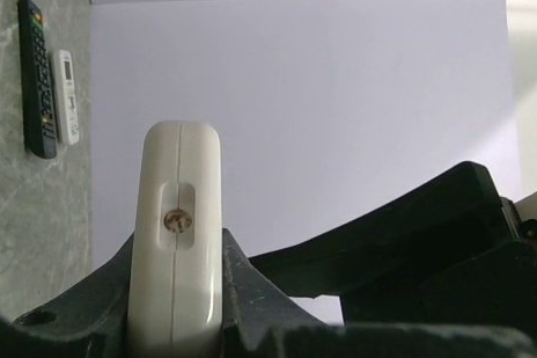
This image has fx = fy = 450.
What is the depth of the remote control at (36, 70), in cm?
53.1
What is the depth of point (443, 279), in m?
0.182
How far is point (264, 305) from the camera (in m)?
0.083
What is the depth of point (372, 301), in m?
0.214
